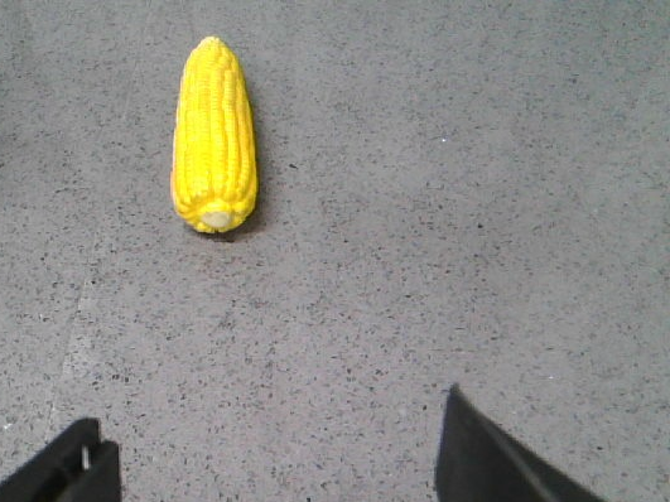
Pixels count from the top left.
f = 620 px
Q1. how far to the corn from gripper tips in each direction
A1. Left by 3.3 cm; up by 0.6 cm; forward by 25.8 cm.

